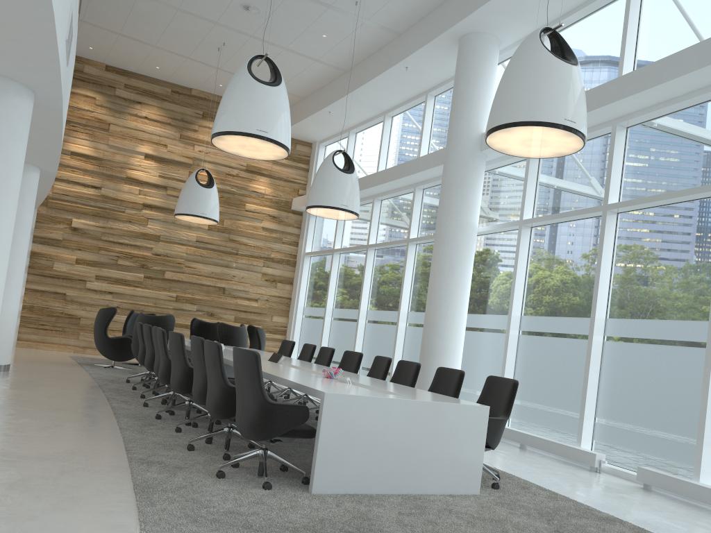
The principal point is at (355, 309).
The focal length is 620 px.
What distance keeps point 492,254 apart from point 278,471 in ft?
19.9

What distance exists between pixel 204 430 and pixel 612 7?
296 inches

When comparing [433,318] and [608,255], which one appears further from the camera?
[433,318]

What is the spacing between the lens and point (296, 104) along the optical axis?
49.7ft

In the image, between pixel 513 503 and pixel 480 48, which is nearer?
pixel 513 503

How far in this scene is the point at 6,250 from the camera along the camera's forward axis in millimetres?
5792

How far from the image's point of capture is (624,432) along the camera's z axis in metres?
7.10

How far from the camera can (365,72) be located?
40.0 ft

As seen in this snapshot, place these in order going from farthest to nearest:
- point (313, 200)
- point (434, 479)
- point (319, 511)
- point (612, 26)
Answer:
point (313, 200)
point (612, 26)
point (434, 479)
point (319, 511)

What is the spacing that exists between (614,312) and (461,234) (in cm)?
278

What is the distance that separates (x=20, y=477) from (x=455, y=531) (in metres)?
2.79

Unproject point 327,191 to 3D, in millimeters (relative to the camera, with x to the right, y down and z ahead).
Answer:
(-435, -1824, 9520)

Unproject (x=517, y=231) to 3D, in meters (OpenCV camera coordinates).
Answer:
(2.47, -1.18, 9.37)

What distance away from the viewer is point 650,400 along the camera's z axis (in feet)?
22.4

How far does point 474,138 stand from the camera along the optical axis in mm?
9547

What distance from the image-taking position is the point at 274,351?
15951 millimetres

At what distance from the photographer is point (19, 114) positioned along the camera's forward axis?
573 centimetres

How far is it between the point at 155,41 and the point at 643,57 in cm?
955

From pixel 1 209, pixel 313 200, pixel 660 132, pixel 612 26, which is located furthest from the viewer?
pixel 313 200

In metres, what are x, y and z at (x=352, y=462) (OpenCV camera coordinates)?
(-0.02, 1.13, 4.53)

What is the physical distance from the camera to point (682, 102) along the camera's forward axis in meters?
6.82

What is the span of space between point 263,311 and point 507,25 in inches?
359
